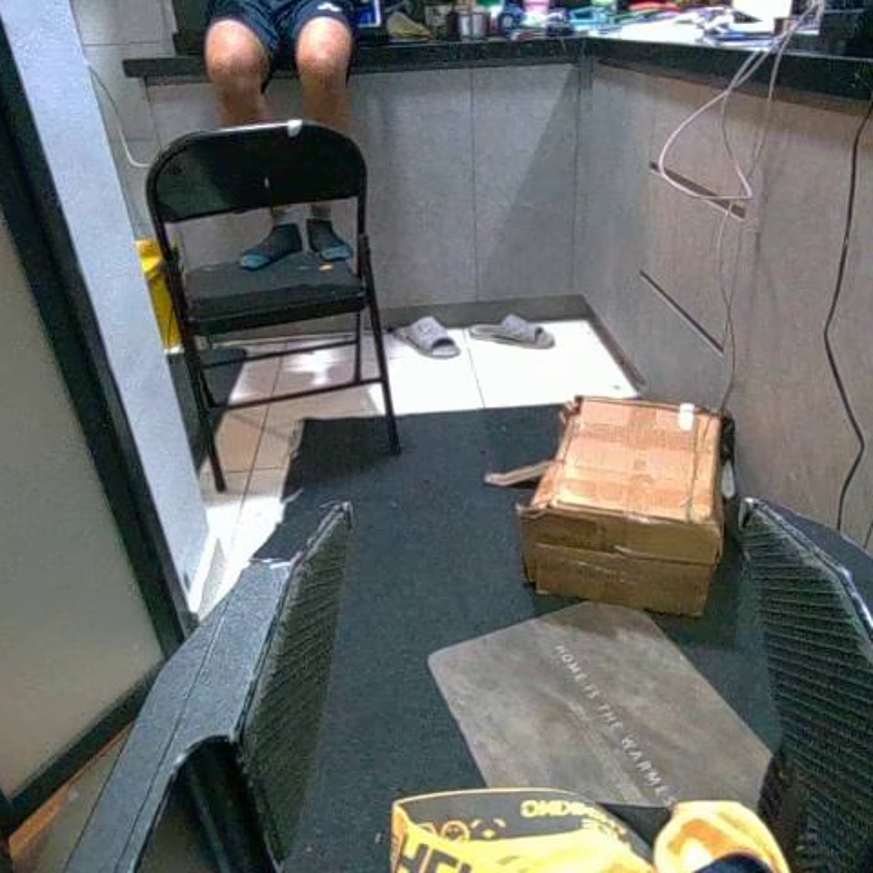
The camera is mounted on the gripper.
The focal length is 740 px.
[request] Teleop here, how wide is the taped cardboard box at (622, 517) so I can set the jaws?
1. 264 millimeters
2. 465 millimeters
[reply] 1
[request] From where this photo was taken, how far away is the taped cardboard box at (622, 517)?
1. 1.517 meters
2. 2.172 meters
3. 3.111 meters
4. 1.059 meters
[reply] 4
